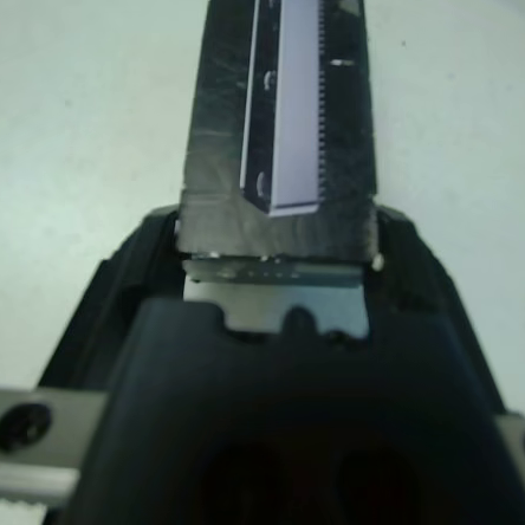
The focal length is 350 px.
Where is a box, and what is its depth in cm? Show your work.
Position in the image: (277, 208)
Edges: (192, 120), (372, 126)
Apparent span = √((372 - 192)² + (126 - 120)²) = 180 px
Physical span ≈ 5.3 cm
Distance = focal length · physical span / apparent span = 350 · 5.3 / 180 = 10.3 cm
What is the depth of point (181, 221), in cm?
9.4
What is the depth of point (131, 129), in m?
0.167
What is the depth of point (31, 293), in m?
0.134
